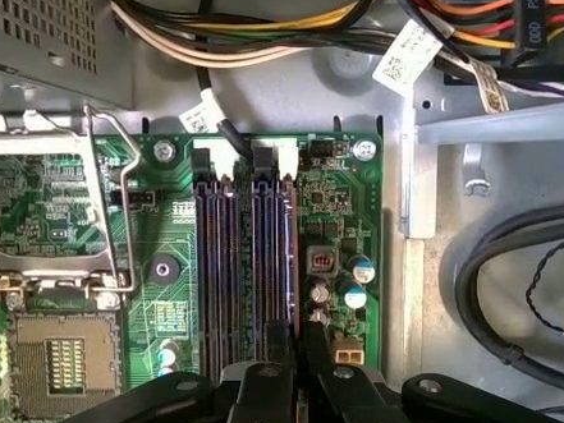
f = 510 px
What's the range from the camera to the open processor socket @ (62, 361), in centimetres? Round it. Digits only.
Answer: 19
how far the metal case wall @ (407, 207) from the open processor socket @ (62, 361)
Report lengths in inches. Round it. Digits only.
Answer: 6
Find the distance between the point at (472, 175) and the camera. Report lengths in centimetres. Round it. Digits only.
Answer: 18
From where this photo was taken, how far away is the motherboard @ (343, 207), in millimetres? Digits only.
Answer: 185
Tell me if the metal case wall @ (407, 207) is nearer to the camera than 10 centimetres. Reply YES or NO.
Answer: NO
